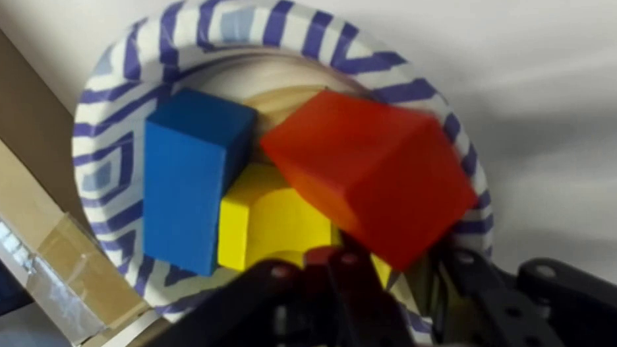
Estimate how far from the lens the tilted red block at (411, 189) is.
Its depth is about 11.7 centimeters.
Going by depth from the camera, is the spot at pixel (30, 115) the nearer one relative to the spot at pixel (7, 344)? (yes/no)
Yes
Say which is more distant from the camera: the paper bowl at (232, 24) or the blue block at (183, 192).
The blue block is more distant.
The spot at pixel (474, 96) or the spot at pixel (27, 35), farther from camera?
The spot at pixel (27, 35) lies farther out.
distance from camera to the curved cut-out at (286, 225)?
I'd estimate 15.2 centimeters.
Checking: how far is the spot at pixel (256, 185) from my camera right now?
I'd estimate 15.3 centimeters.
